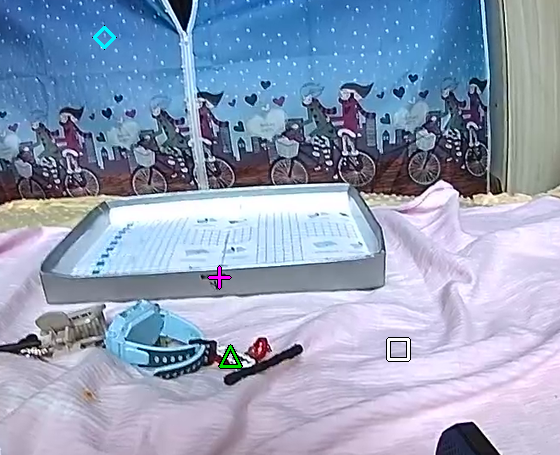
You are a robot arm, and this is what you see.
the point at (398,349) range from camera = 0.374 metres
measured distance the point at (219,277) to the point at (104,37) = 1.004 metres
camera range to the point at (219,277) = 0.482 metres
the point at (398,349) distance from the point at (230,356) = 0.125 metres
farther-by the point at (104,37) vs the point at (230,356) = 0.857 metres
